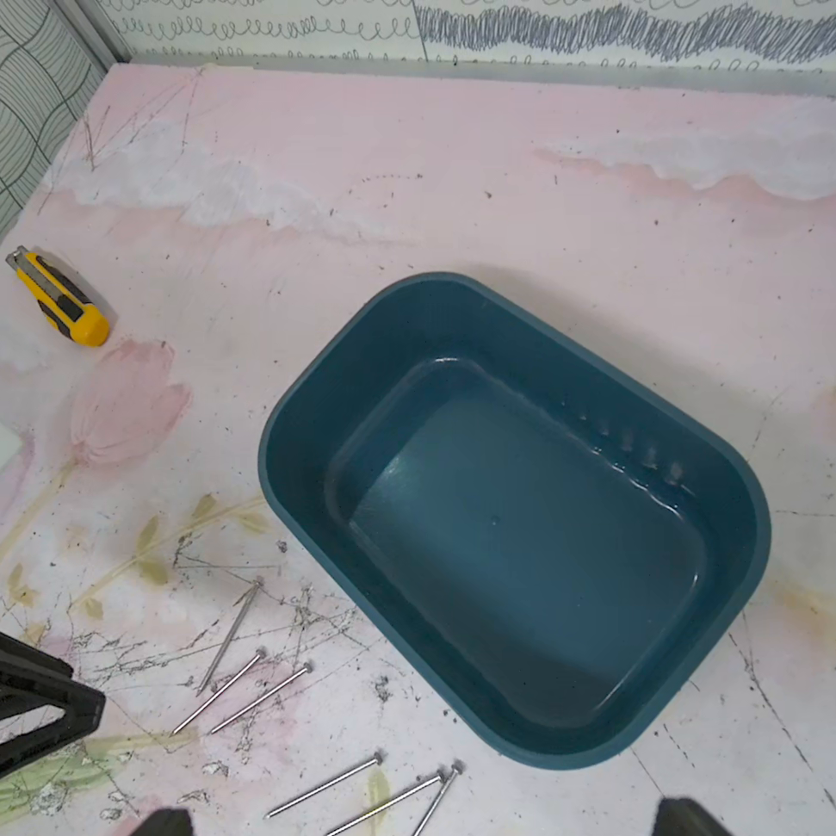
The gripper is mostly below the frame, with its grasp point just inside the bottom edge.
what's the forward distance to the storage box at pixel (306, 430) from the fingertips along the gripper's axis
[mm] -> ~275 mm
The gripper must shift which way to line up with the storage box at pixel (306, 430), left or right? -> left
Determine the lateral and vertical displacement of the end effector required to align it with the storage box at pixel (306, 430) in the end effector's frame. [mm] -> left by 70 mm; down by 33 mm
